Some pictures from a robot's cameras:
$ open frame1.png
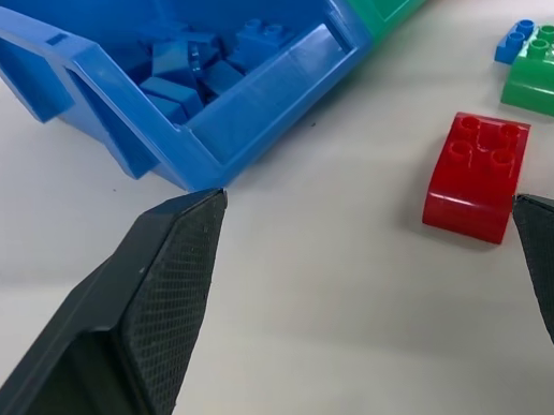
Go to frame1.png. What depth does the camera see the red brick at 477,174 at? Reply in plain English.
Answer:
Roughly 166 millimeters.
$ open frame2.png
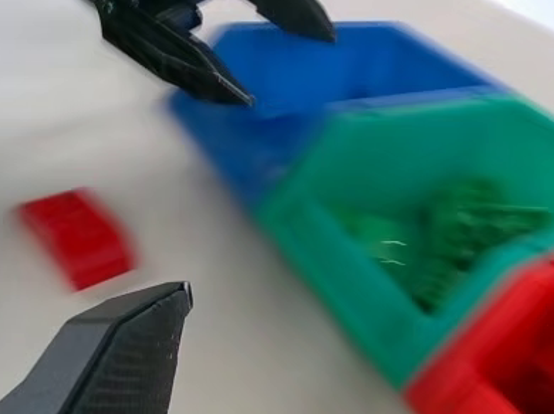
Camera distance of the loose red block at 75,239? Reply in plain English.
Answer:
257 millimeters.
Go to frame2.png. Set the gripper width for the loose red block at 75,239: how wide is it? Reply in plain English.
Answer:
roughly 32 millimeters
